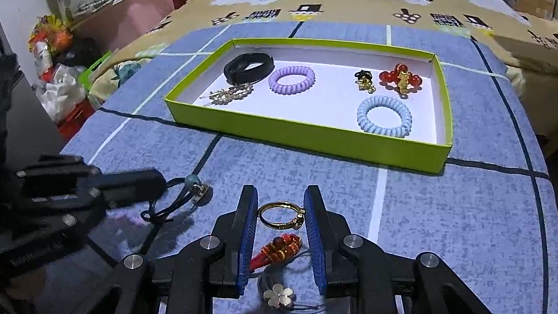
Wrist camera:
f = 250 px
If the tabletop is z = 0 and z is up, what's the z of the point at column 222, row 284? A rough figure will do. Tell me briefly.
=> Its height is 9 centimetres.
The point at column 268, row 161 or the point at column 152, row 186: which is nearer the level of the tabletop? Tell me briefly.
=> It's the point at column 268, row 161.
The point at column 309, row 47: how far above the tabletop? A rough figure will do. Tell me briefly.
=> It's 2 centimetres up.
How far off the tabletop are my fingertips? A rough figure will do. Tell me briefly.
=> The tips are 5 centimetres up.
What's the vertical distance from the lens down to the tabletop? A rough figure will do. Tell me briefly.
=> It's 16 centimetres up.
